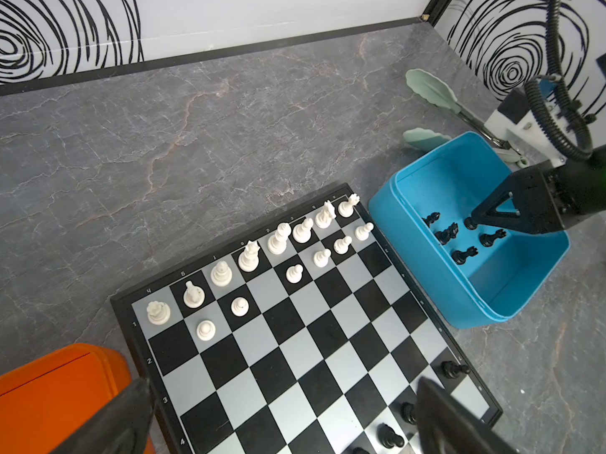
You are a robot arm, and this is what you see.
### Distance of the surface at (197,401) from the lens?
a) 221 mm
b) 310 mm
a

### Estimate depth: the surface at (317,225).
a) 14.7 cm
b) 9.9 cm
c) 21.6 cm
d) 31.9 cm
d

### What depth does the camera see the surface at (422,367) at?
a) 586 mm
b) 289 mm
b

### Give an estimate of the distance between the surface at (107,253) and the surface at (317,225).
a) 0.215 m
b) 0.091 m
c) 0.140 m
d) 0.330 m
a

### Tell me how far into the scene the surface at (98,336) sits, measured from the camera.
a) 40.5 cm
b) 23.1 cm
b

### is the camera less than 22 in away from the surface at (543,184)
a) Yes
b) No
a

